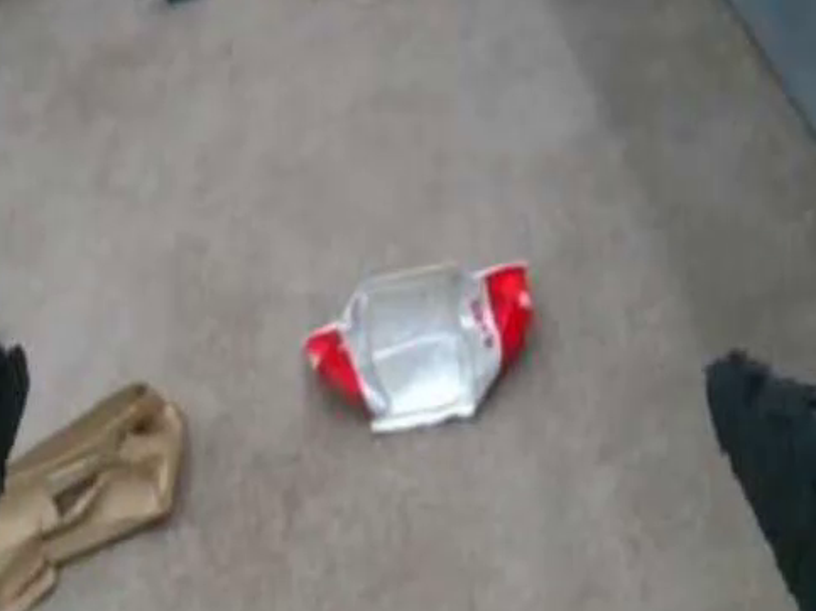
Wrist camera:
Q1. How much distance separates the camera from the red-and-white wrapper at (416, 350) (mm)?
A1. The camera is 544 mm from the red-and-white wrapper at (416, 350).

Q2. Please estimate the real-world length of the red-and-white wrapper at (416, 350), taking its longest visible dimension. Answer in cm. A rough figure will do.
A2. About 15 cm.

